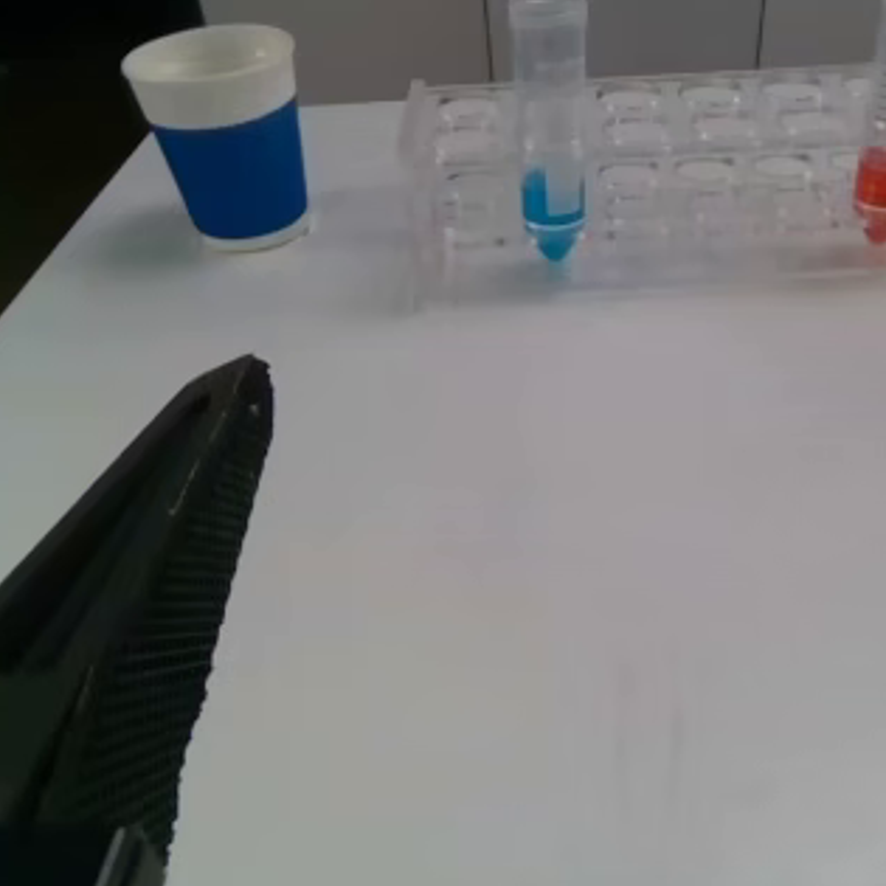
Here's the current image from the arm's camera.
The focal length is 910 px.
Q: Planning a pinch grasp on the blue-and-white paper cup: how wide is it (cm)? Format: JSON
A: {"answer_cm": 6.3}
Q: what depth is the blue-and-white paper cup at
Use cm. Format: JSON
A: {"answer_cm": 39.7}
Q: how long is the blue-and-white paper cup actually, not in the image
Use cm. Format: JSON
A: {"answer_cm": 10.6}
